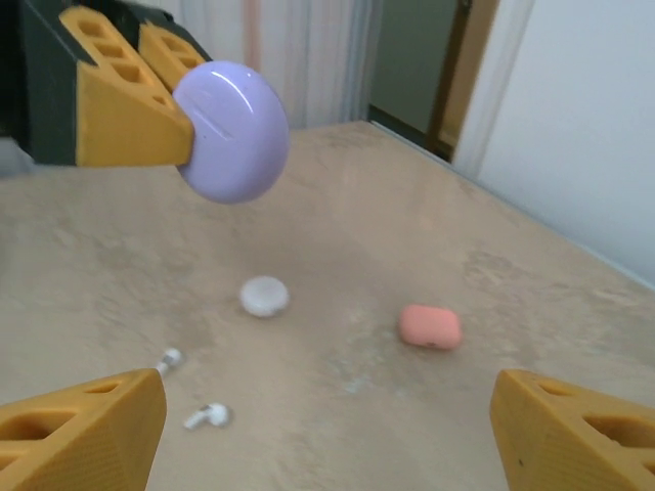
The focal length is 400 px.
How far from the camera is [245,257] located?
48.9 cm

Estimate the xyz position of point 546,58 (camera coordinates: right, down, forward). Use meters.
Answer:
(0.347, -0.289, 0.627)

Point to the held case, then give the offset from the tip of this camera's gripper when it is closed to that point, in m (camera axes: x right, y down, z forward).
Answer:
(229, 131), offset (-0.032, -0.071, 0.039)

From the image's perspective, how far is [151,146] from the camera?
0.452 ft

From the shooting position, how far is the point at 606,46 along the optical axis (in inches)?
21.76

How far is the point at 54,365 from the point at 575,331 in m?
0.513

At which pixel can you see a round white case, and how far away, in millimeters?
[264,296], 412 millimeters

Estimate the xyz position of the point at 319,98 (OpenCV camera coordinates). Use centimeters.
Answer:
(-1.1, -31.6, 88.2)

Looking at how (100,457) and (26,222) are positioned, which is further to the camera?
(26,222)

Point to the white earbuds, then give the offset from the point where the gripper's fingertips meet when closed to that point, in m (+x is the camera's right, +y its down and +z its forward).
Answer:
(169,357), offset (-0.138, 0.067, 0.261)

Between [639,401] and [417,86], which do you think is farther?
[417,86]

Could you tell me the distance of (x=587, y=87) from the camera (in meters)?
0.585

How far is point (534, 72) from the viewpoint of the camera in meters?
0.647

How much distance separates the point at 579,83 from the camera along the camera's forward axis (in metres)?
0.594

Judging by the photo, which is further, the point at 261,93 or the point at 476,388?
the point at 476,388

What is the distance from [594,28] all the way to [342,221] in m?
0.444

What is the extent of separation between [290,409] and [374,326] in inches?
4.90

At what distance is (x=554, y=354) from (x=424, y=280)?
0.498 ft

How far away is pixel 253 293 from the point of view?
41.3cm

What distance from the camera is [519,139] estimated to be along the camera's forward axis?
0.704 metres
